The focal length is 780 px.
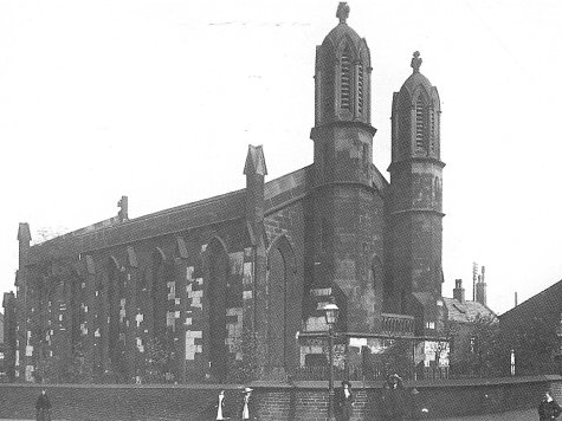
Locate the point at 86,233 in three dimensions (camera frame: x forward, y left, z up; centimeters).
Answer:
(5053, 1246, -148)

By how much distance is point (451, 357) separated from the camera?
1636 inches

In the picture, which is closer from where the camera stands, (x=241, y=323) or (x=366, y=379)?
(x=366, y=379)

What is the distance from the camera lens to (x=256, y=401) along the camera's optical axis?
26.3m

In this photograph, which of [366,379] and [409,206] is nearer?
[366,379]

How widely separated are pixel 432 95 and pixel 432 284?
32.2 ft

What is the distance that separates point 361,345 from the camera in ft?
112

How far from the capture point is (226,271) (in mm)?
37698

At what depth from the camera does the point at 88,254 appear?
49.7 meters

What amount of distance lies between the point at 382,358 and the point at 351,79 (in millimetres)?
12789

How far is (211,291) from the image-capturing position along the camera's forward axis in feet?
126

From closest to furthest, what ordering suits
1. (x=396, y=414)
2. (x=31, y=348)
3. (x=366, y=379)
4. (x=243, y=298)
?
(x=396, y=414)
(x=366, y=379)
(x=243, y=298)
(x=31, y=348)

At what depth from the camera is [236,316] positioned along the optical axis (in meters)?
35.9

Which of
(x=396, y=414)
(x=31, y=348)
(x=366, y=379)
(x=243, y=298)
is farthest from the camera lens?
(x=31, y=348)

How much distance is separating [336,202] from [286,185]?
2.61 meters

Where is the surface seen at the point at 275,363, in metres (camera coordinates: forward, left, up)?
(35.73, 0.27, -6.98)

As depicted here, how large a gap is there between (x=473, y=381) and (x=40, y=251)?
35.0m

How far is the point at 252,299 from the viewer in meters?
34.6

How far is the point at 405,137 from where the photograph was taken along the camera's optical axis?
4051 cm

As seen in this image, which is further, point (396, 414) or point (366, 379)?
point (366, 379)

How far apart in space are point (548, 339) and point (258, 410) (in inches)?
1339

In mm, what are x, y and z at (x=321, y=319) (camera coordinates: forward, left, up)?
(35321, -1816, -4936)

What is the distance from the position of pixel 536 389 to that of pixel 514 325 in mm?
26656
